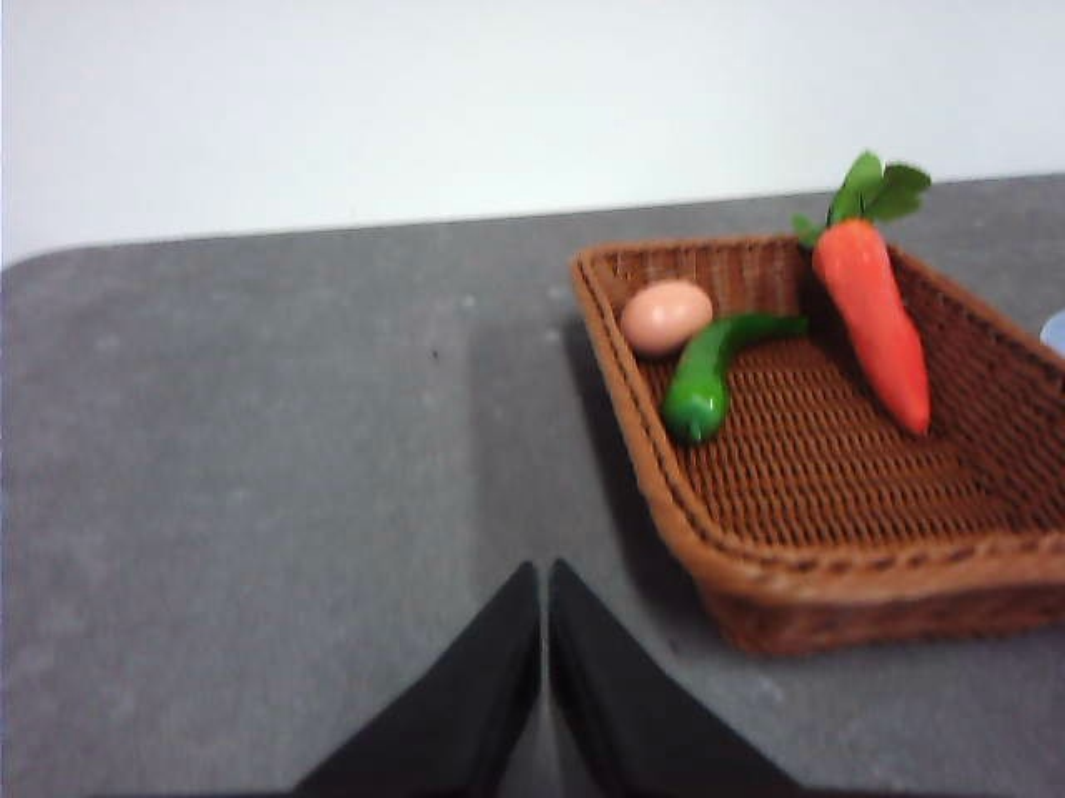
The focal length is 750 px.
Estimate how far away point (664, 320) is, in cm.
42.3
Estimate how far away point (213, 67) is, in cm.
61.6
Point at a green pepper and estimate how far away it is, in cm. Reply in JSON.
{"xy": [696, 398], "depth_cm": 34.9}
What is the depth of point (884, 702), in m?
0.255
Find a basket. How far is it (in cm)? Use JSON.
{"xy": [826, 527], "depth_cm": 31.4}
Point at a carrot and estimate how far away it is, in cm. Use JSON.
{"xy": [852, 265], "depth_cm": 41.7}
